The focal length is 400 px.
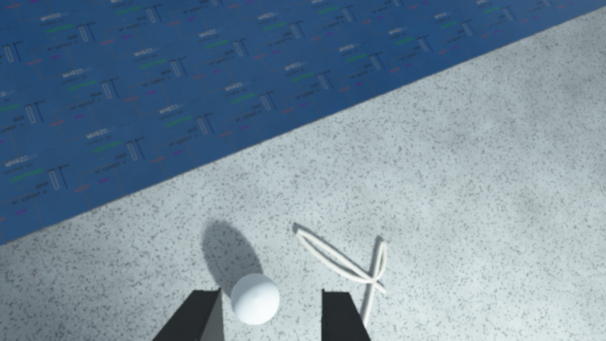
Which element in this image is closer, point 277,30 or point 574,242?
point 574,242

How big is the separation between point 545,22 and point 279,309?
1.956 m

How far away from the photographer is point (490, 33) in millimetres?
1706

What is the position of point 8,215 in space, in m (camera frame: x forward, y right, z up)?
(1.158, -0.860, -0.132)

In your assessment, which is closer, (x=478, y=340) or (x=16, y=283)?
(x=16, y=283)

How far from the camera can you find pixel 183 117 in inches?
52.94

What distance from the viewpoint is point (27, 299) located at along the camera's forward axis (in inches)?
14.43

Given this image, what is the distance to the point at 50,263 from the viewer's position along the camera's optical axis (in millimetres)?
379

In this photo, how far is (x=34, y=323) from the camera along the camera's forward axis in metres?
0.362

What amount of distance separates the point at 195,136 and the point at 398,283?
3.413 feet

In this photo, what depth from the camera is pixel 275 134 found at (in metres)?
1.385

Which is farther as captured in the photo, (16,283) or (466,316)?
(466,316)

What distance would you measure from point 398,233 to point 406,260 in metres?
0.030

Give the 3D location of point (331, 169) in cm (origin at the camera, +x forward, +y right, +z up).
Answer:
(46.0, 3.4, 0.2)

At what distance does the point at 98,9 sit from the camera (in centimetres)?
141.5

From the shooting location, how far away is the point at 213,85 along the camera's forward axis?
1.402 meters

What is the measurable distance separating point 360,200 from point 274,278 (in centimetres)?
13.1

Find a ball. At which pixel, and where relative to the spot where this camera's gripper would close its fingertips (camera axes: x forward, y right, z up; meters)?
(255,298), offset (0.254, -0.035, -0.077)
